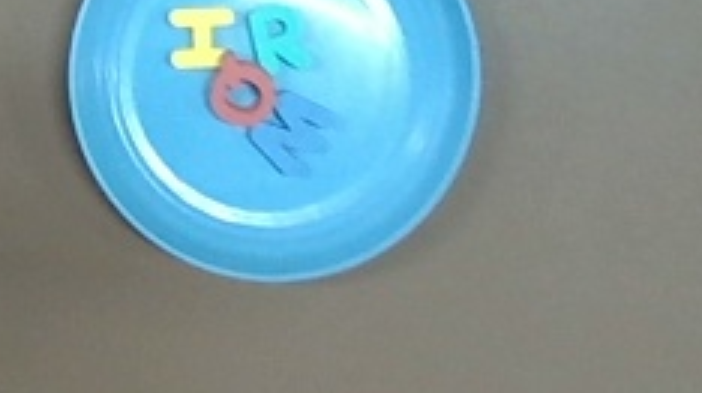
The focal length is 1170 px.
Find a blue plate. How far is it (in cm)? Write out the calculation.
Position in the image: (274, 43)
Edges: (70, 78), (478, 78)
Apparent span = 478 − 70 = 408 px
True span ≈ 19.6 cm
Distance from the camera = focal length × true span / apparent span = 1170 × 19.6 / 408 = 56.2 cm
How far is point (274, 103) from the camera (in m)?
0.574
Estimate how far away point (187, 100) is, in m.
0.578
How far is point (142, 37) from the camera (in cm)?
57.6
